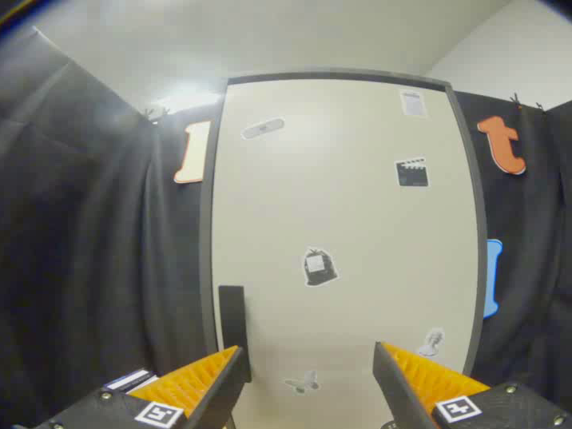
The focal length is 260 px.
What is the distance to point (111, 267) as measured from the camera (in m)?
0.76

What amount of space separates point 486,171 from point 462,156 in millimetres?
572

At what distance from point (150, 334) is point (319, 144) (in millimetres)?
929

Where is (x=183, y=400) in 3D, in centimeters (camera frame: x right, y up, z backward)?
(-4.6, -8.4, -7.4)

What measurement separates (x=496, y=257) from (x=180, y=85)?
81.69 inches

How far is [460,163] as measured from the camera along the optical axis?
0.858ft

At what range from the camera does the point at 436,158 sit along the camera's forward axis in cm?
26.6

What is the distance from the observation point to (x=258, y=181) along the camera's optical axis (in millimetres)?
282

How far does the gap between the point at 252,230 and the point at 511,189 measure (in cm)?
84.2

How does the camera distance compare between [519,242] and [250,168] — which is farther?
[519,242]

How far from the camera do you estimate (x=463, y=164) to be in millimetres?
261

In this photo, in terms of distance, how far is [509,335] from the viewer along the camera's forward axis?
546 millimetres

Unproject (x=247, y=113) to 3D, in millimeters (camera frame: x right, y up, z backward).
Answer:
(-50, 144, -303)

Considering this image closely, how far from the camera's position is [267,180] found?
281mm

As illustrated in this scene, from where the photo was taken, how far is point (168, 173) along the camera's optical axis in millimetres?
937

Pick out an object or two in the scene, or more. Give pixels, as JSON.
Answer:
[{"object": "tall cream flat-panel cabinet door", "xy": [343, 269]}]

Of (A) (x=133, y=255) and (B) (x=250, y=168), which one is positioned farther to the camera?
(A) (x=133, y=255)

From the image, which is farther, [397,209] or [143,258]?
[143,258]
